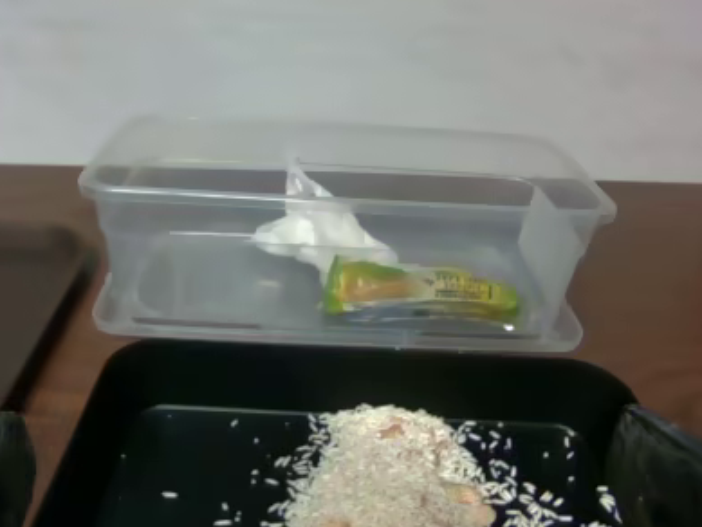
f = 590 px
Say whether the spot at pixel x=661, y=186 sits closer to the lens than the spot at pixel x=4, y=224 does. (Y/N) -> N.
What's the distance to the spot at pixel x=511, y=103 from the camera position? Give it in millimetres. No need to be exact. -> 597
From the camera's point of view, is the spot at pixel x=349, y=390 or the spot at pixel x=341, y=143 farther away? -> spot at pixel x=341, y=143
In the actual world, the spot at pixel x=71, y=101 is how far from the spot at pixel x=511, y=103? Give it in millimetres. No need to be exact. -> 433
